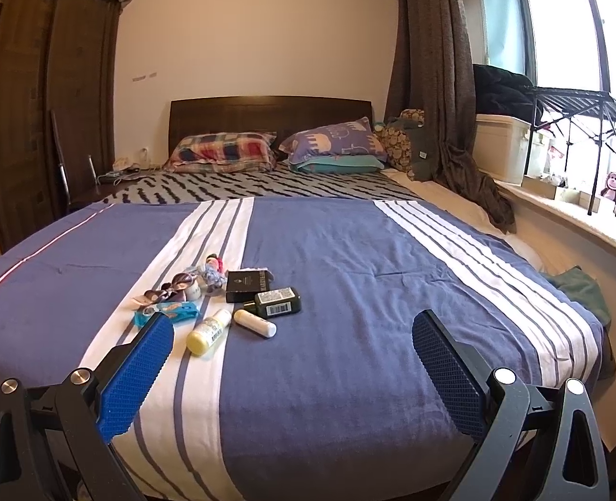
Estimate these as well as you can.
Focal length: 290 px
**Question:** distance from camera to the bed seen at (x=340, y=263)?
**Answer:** 60.9 cm

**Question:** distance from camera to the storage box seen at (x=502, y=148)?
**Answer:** 111.9 cm

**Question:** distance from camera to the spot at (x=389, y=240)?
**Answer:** 74.9 cm

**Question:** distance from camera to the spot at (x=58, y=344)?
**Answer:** 30.2 cm

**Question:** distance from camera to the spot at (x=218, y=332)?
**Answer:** 35.5 cm

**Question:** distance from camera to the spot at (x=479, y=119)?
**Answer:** 123.3 cm

